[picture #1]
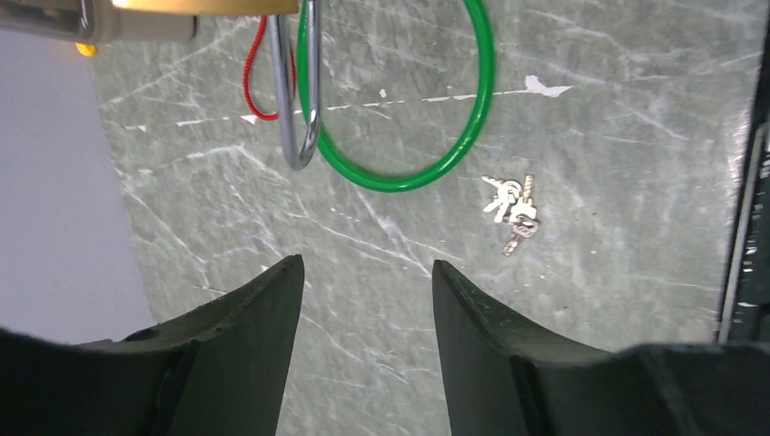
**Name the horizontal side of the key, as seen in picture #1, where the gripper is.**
left

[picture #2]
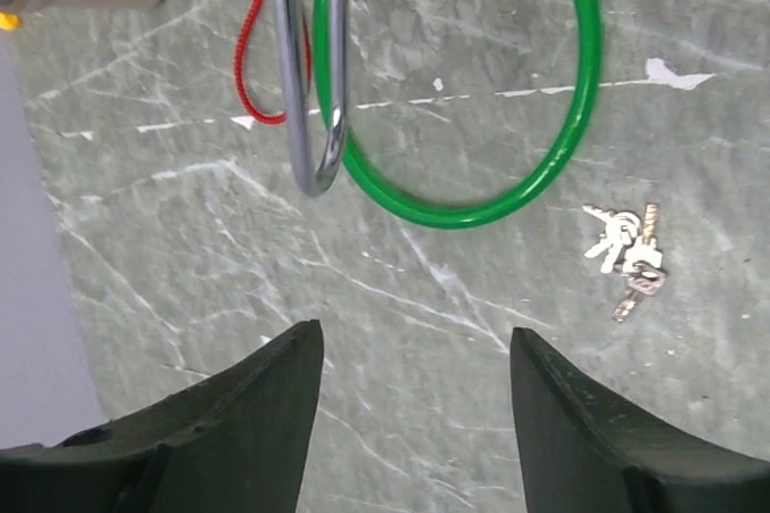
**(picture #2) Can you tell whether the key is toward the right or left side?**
right

